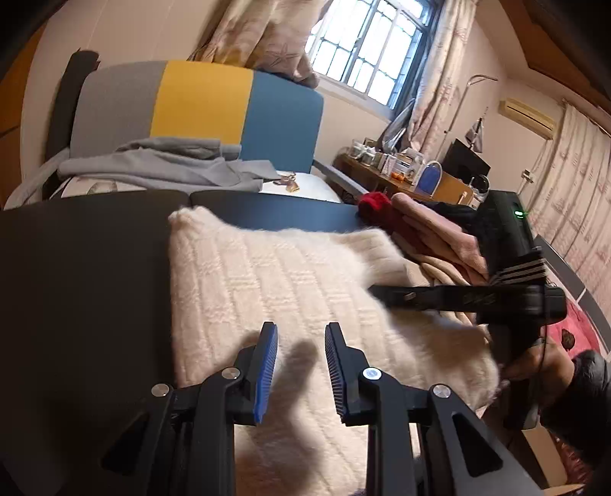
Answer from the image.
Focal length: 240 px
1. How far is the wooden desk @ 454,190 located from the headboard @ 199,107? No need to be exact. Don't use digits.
two hundred fifteen centimetres
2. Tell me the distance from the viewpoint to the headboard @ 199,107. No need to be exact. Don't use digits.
sixty-nine centimetres
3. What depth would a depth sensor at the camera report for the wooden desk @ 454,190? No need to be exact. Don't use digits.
one hundred seventy-nine centimetres
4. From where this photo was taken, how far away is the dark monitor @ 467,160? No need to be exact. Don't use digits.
one hundred eighty-three centimetres
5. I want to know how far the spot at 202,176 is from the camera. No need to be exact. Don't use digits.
sixty-five centimetres
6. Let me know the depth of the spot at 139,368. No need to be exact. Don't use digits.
fifteen centimetres
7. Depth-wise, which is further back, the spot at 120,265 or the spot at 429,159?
the spot at 429,159
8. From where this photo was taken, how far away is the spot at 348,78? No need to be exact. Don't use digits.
one hundred seventeen centimetres
